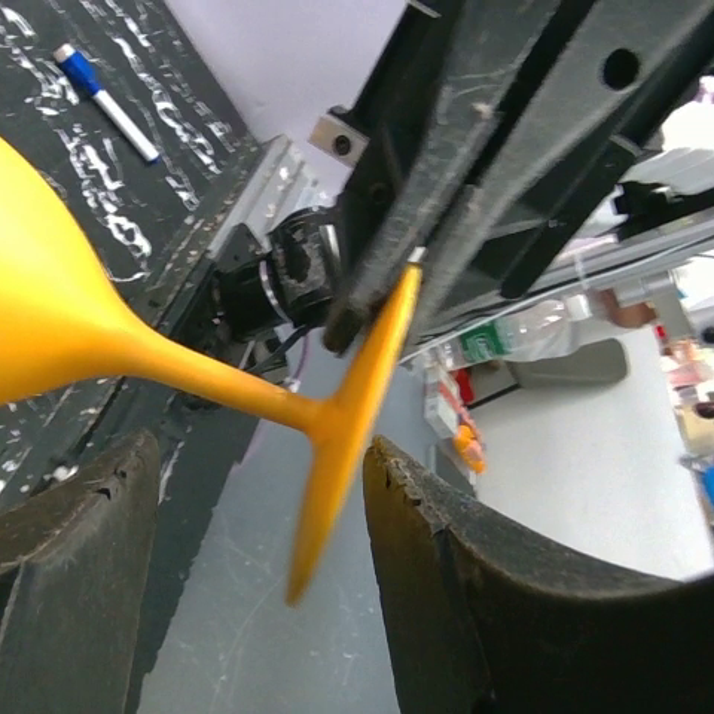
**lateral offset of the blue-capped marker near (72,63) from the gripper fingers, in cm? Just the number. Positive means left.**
+14.7

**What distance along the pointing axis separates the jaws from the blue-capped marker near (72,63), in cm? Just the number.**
40.5

